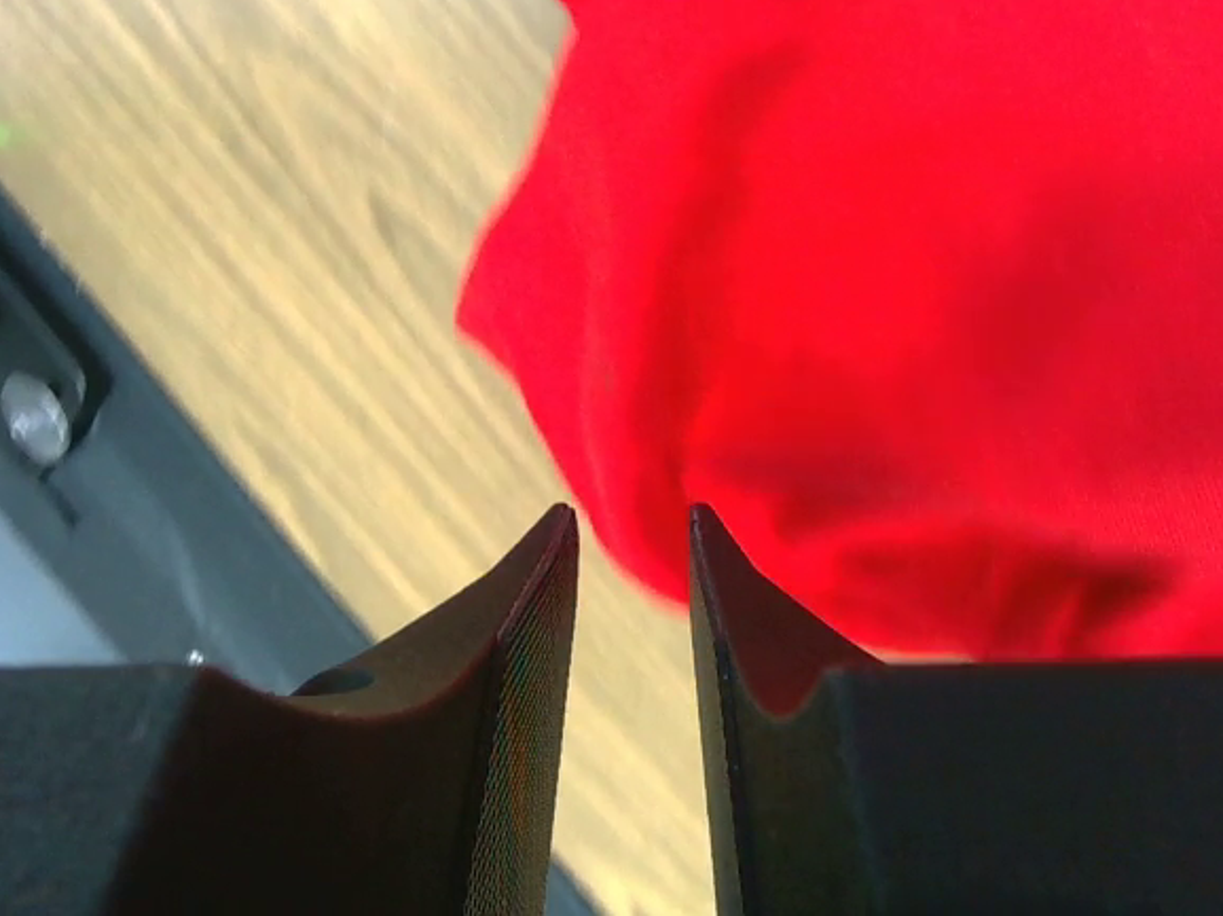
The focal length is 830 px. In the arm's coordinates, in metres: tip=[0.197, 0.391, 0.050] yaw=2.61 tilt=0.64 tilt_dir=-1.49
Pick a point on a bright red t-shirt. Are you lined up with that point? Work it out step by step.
Bright red t-shirt: pixel (906, 248)
Spot straight below the gripper: (687, 461)
Offset right in the picture ≈ 0.040 m
Offset up in the picture ≈ 0.046 m
Picture right, in the arm's axes = (cos(yaw), sin(yaw)) = (cos(2.61), sin(2.61)) = (-0.862, 0.507)
Picture up, in the arm's axes = (-sin(yaw), cos(yaw)) = (-0.507, -0.862)
Move = offset right * picture right + offset up * picture up = 0.040 * (-0.862, 0.507) + 0.046 * (-0.507, -0.862) = (-0.058, -0.019) m
Goal = tip + move = (0.197, 0.391) + (-0.058, -0.019) = (0.139, 0.372) m
Length of the move = sqrt((-0.058)^2 + (-0.019)^2) = 0.061 m
Lined up (within 0.02 m)? 0.061 >= 0.02, so no
